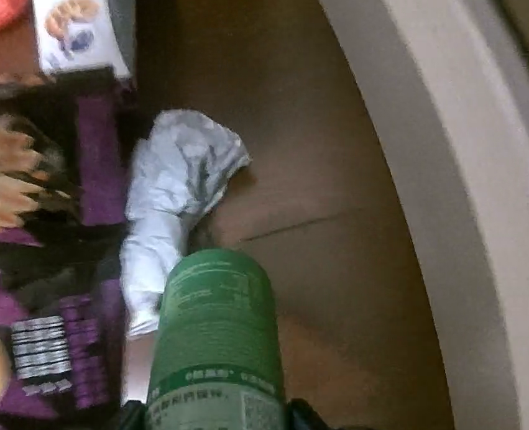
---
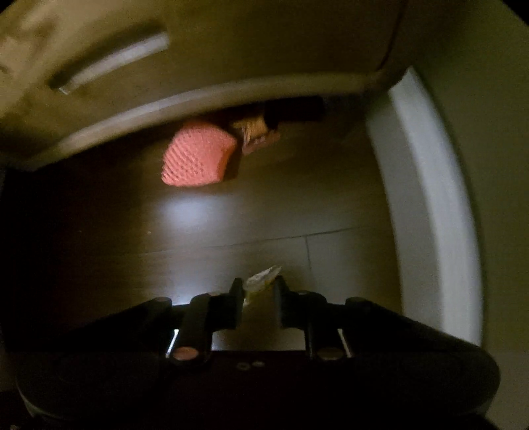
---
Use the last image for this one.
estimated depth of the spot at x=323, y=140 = 31 cm.
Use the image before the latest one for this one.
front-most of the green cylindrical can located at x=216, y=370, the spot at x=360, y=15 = The green cylindrical can located at x=216, y=370.
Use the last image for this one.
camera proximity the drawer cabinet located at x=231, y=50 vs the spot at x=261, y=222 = The drawer cabinet located at x=231, y=50.
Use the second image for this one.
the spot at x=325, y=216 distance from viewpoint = 30 cm.
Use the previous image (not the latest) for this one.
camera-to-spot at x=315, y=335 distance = 26 cm.
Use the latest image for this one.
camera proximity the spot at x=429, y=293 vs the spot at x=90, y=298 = The spot at x=429, y=293.
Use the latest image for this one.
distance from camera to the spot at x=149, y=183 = 33 cm.
